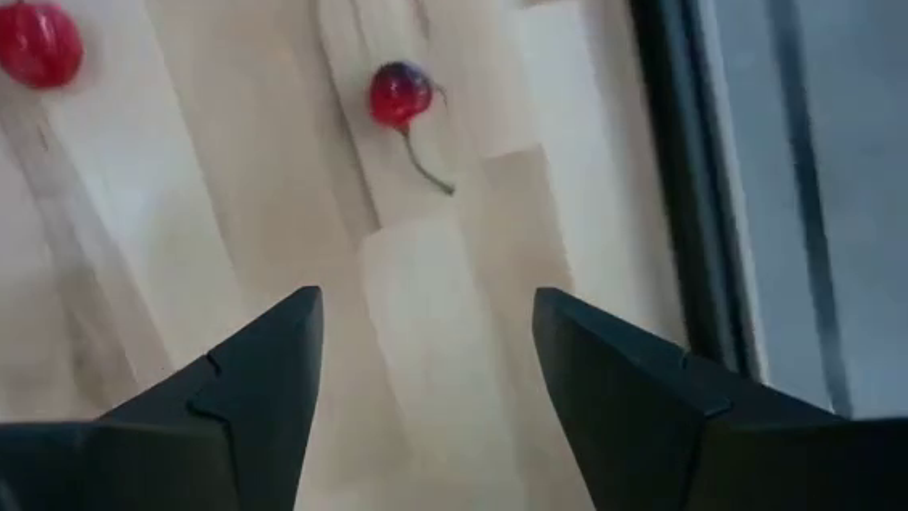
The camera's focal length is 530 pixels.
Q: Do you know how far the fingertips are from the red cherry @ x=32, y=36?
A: 141 mm
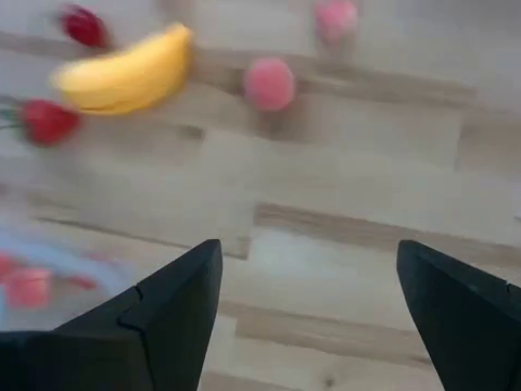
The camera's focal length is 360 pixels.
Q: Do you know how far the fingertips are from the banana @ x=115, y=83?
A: 185 mm
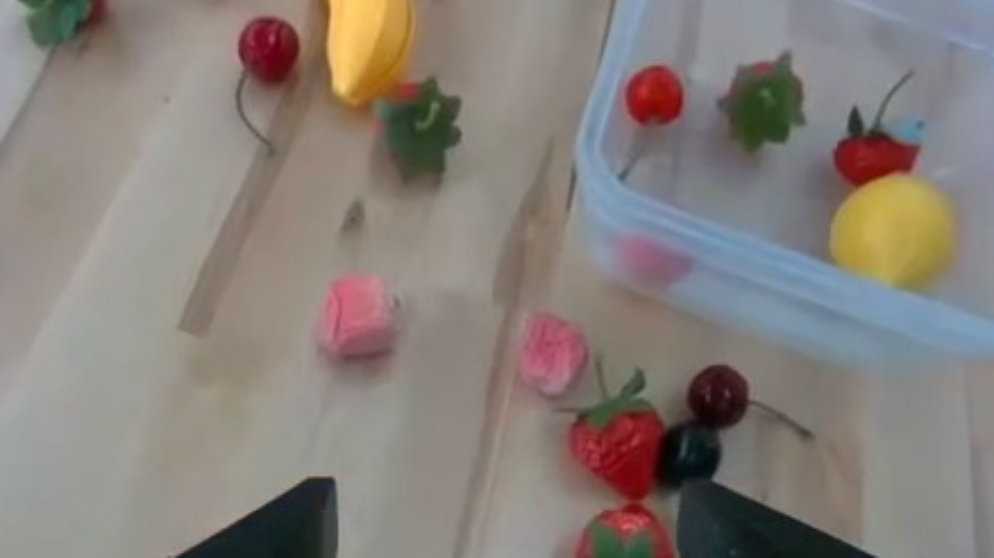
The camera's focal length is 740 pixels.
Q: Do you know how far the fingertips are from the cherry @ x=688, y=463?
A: 160 mm
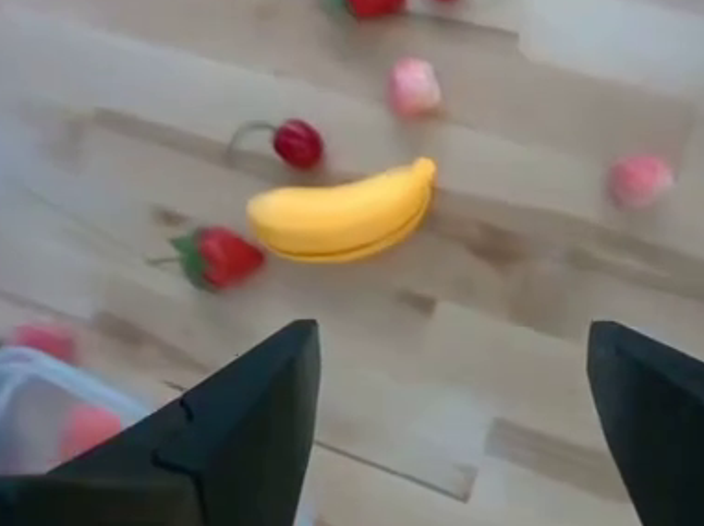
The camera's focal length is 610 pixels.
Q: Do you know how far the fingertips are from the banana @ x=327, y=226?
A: 184 mm
